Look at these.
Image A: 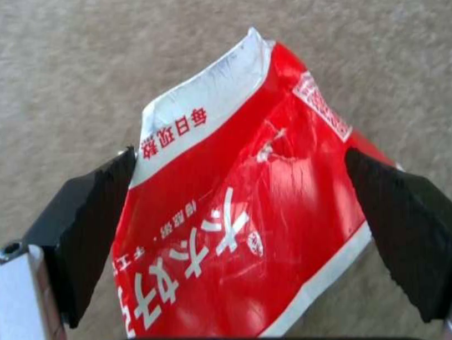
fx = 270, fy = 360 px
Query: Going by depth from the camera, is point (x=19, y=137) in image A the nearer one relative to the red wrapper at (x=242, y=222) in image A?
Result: No
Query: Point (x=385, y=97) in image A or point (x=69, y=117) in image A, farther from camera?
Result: Point (x=69, y=117) in image A
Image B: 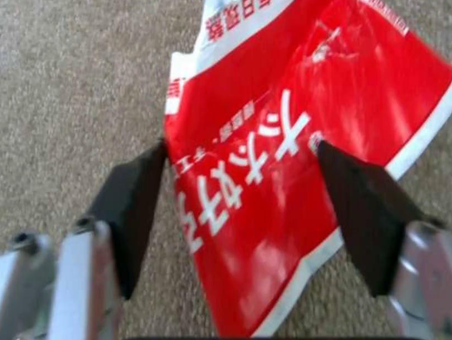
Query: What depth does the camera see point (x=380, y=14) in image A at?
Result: Roughly 17.0 cm
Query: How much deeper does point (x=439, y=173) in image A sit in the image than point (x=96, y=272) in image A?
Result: Roughly 4.6 cm
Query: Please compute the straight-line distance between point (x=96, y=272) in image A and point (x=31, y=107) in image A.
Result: Roughly 17.1 cm
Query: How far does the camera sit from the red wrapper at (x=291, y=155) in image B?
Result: Roughly 13.3 cm
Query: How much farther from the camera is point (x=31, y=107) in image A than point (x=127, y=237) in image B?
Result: 12.4 cm
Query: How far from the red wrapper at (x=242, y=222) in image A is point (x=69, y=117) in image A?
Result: Roughly 15.2 cm
